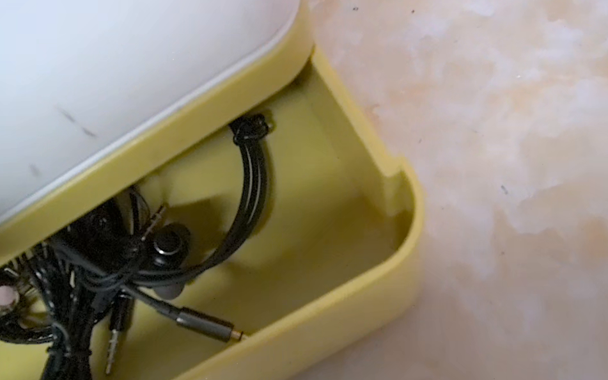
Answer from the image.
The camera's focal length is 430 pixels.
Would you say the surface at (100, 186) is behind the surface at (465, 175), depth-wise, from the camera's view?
No

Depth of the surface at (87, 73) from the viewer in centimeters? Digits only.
7.5

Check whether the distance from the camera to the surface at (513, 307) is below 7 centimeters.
No

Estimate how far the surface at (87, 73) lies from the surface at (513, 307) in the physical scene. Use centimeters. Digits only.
12.7

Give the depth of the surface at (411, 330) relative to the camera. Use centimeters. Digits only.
13.5

